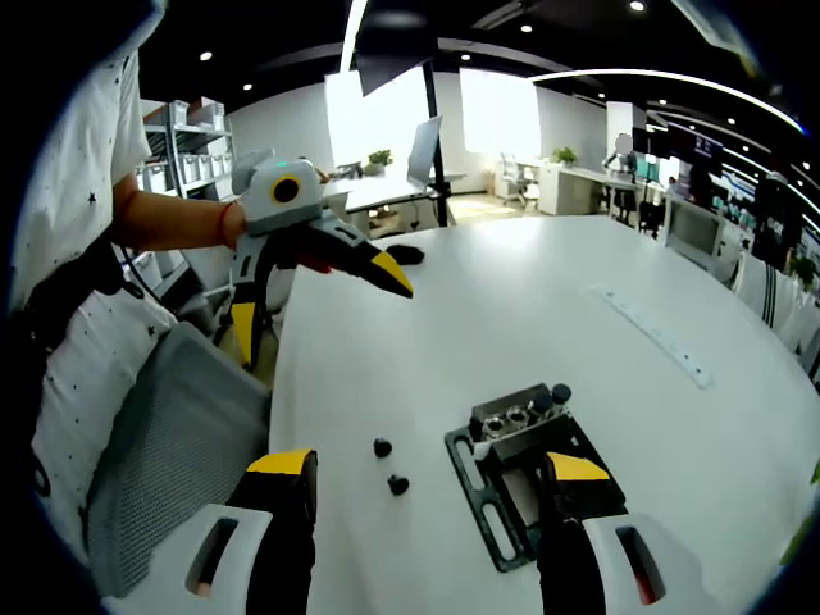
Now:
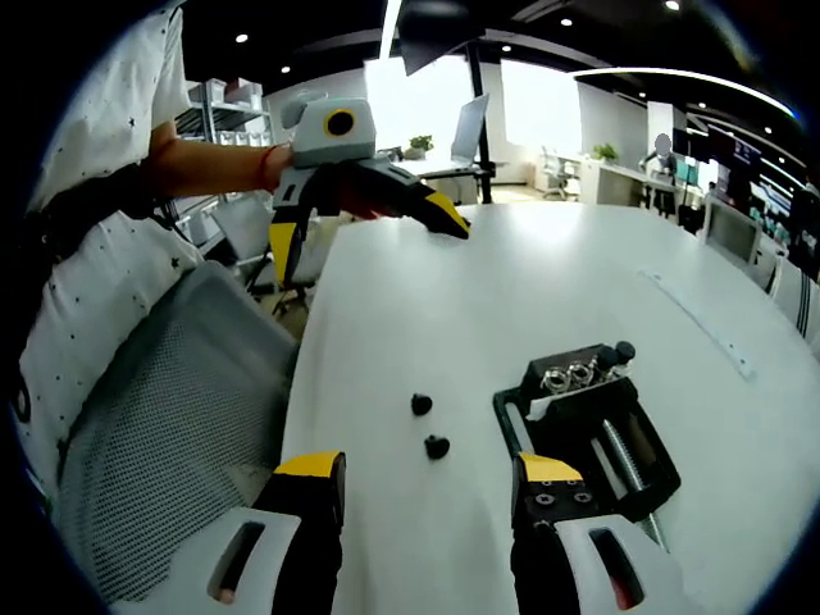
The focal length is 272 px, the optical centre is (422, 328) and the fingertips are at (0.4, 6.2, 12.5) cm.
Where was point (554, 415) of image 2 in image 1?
[494, 456]
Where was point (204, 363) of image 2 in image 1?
[191, 420]
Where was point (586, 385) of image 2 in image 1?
[524, 426]
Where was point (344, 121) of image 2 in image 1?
[289, 188]
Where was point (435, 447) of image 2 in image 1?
[397, 485]
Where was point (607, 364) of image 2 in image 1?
[543, 408]
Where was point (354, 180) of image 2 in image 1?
[305, 241]
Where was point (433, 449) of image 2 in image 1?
[395, 486]
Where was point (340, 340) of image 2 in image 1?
[307, 387]
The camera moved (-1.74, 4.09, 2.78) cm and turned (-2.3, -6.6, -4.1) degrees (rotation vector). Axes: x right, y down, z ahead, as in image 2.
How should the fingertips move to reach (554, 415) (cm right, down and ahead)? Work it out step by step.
Match in image 1: (494, 456)
Lens distortion: too large to triangulate
Estimated depth: about 16.8 cm
Right of the camera: about 9.2 cm
Down from the camera: about 6.1 cm
From the fingertips = (right, down, depth) - fingertips = (9.2, 6.1, 16.8) - (0.4, 6.2, 12.5) = (8.8, -0.1, 4.3) cm
Between the fingers? no
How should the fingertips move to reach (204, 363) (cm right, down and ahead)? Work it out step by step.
Match in image 1: (191, 420)
Lens distortion: too large to triangulate
Estimated depth: about 20.5 cm
Right of the camera: about -21.7 cm
Down from the camera: about 3.5 cm
From the fingertips = (right, down, depth) - fingertips = (-21.7, 3.5, 20.5) - (0.4, 6.2, 12.5) = (-22.1, -2.7, 8.0) cm
Between the fingers? no
